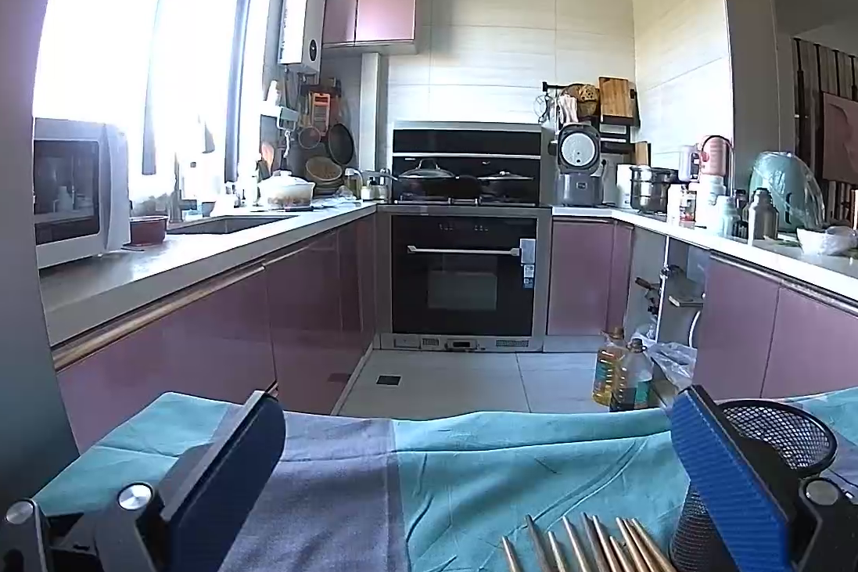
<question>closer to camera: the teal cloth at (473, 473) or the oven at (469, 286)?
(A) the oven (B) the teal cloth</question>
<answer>B</answer>
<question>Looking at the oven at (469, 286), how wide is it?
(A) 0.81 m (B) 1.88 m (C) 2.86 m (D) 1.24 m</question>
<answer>A</answer>
